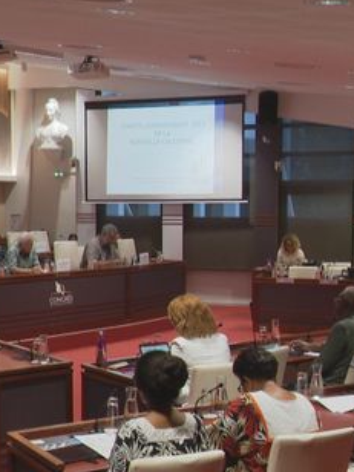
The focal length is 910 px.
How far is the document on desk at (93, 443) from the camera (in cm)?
383.0
